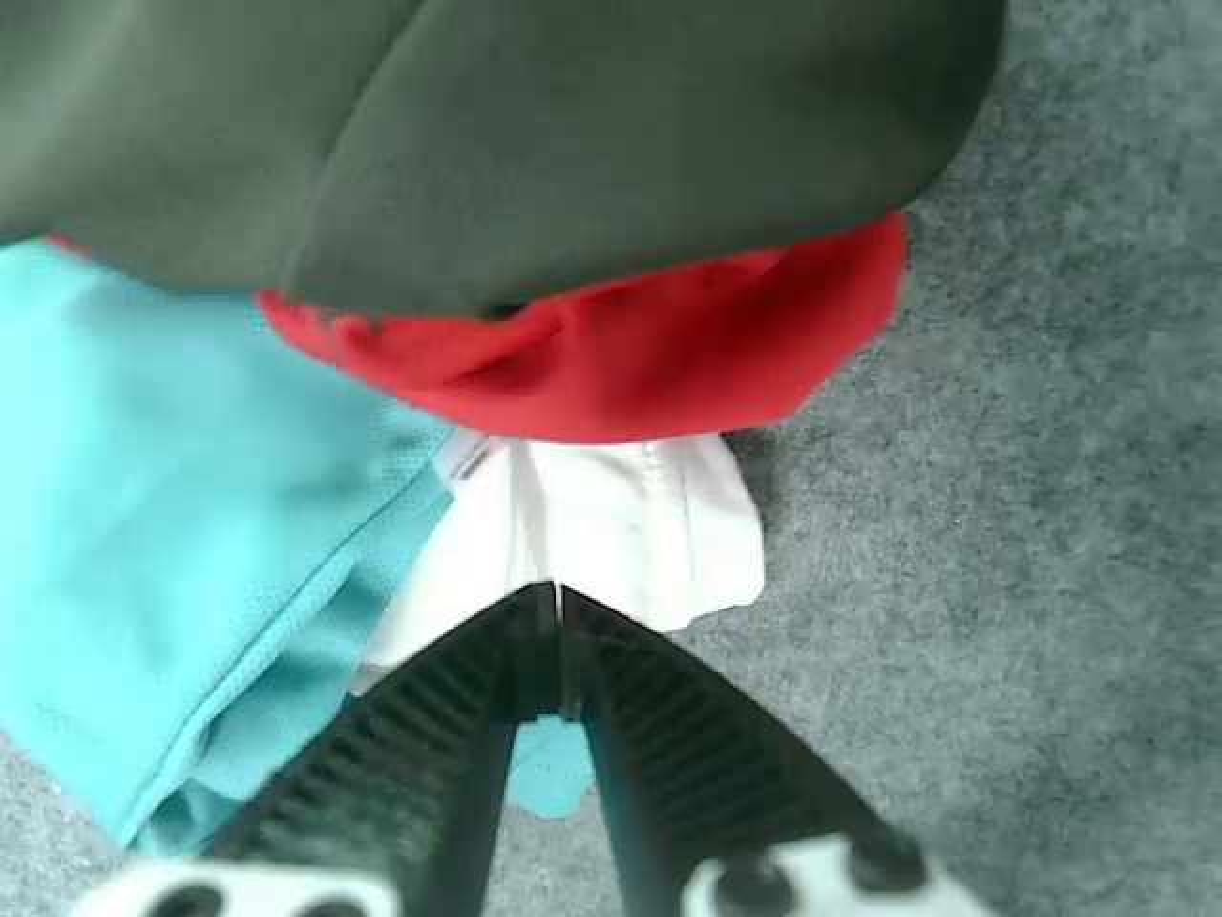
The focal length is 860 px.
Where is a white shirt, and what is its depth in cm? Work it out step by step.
Position in the image: (611, 526)
Edges: (420, 557), (755, 511)
Apparent size = √((755 - 420)² + (557 - 511)²) = 338 px
Real size ≈ 7.7 cm
Distance = focal length · real size / apparent size = 860 · 7.7 / 338 = 19.6 cm
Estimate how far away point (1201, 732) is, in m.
0.24
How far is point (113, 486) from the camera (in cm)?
16.3
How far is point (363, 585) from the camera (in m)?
0.17
